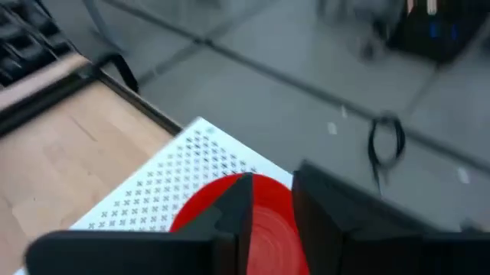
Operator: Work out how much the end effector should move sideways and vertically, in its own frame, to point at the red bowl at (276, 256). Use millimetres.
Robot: right 12, down 91
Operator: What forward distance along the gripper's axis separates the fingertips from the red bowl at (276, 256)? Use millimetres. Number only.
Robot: 46
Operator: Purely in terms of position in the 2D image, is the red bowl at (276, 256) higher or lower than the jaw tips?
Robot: lower
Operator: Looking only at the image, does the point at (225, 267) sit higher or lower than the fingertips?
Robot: lower
